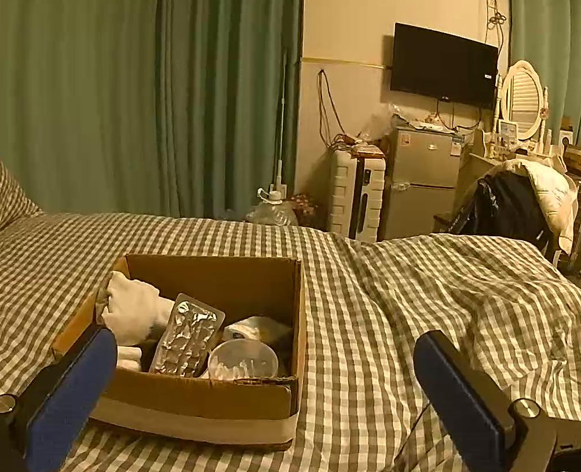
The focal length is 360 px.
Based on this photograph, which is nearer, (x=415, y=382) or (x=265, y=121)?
(x=415, y=382)

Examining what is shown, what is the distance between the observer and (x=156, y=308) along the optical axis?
0.352m

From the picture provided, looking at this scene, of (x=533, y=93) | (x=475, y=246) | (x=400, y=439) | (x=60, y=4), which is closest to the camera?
(x=400, y=439)

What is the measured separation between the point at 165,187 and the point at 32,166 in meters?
1.284

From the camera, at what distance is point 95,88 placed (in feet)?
4.467

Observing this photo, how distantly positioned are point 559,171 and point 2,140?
2.098 m

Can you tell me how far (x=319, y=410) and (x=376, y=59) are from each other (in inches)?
84.18

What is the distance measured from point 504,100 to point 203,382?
8.013 ft

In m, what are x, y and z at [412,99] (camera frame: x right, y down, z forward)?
(0.777, -0.844, 2.040)

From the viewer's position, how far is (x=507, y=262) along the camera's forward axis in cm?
54.3

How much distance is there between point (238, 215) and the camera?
2.373 meters

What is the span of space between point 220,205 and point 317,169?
0.697 meters

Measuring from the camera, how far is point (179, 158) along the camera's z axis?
2.283 metres

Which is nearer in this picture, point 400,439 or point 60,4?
point 400,439

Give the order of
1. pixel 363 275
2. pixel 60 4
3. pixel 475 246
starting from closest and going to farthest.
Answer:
pixel 363 275 → pixel 475 246 → pixel 60 4

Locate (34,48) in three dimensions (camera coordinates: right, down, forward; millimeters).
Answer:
(-901, -665, 898)

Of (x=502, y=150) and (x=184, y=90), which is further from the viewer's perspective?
(x=184, y=90)

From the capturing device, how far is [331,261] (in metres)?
0.618

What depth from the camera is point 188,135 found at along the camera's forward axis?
2229mm

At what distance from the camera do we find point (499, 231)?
115.2 cm

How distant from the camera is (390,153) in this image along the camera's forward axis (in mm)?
1885

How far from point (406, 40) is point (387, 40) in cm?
12.8

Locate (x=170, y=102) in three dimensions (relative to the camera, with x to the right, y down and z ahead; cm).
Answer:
(-77.5, -87.0, 211.6)
